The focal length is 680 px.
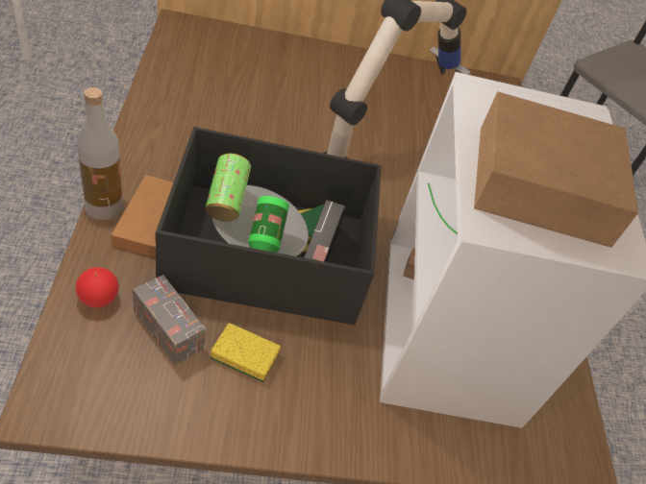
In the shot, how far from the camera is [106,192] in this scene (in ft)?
4.50

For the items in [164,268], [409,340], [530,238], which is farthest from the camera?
[164,268]

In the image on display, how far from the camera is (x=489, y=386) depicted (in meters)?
1.18

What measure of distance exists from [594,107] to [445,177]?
304 mm

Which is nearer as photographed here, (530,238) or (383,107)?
(530,238)

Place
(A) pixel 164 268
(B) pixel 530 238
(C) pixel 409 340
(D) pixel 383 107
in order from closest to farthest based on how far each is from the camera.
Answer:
(B) pixel 530 238 < (C) pixel 409 340 < (A) pixel 164 268 < (D) pixel 383 107

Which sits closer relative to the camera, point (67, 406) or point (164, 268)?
point (67, 406)

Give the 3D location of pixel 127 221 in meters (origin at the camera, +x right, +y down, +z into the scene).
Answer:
(-0.398, -0.042, 1.392)

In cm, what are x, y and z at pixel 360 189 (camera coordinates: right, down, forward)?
(8.2, -11.5, 148.8)

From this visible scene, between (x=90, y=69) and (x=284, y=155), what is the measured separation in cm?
155.9

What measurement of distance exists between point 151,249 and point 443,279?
2.143ft

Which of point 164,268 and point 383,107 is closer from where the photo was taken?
point 164,268

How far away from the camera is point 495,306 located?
1011 mm

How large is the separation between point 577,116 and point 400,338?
1.820 ft

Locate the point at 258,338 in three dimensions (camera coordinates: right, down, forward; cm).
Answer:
(-12.2, 18.1, 127.6)

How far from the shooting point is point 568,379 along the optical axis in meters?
1.37

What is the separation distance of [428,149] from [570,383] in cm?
56.3

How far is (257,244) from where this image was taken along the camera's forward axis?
1283mm

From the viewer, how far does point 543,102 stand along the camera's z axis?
45.91 inches

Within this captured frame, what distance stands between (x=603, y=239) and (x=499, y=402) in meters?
0.41

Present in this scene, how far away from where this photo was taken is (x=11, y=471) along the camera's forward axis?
1.66 m

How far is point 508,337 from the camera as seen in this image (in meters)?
1.07

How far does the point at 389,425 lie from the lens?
1.24 meters
